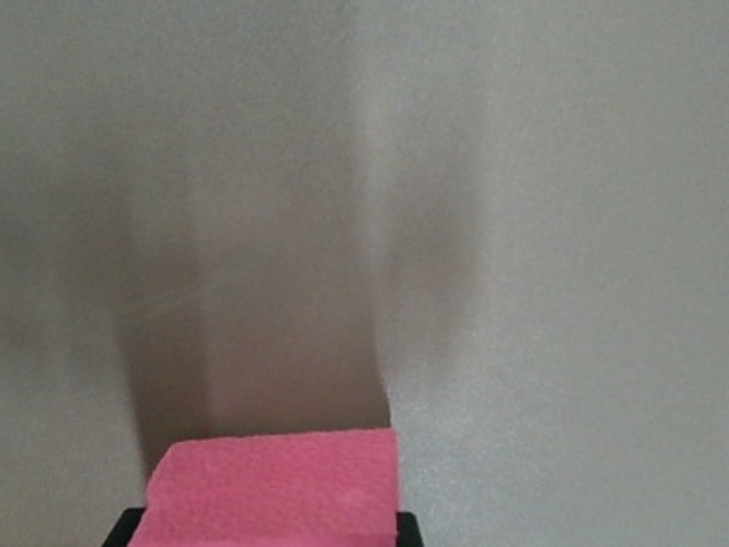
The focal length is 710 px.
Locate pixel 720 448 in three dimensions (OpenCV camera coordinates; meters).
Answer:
(0.096, 0.048, 0.198)

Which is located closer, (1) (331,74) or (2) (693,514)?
(1) (331,74)

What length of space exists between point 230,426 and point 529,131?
108 millimetres

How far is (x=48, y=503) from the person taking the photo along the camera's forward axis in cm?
18.9

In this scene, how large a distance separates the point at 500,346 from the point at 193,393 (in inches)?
3.22

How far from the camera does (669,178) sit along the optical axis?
0.598 feet

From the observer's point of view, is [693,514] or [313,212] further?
[693,514]

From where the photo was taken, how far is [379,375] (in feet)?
0.616

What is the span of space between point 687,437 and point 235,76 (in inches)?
5.98

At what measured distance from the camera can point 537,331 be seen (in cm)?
18.8

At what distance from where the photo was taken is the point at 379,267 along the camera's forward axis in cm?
18.2

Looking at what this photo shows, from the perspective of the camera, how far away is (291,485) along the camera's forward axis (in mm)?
147

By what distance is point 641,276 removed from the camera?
18.7 centimetres

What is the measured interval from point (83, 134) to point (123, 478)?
0.092 meters

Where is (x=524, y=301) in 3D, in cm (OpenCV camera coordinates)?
(4.1, 0.7, 18.6)

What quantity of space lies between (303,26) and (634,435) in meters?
0.137

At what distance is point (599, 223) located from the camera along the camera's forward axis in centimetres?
18.4

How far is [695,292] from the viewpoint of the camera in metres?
0.189

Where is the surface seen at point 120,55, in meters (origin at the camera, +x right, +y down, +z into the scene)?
(-0.059, -0.052, 0.169)

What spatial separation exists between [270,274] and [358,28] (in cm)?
6.3
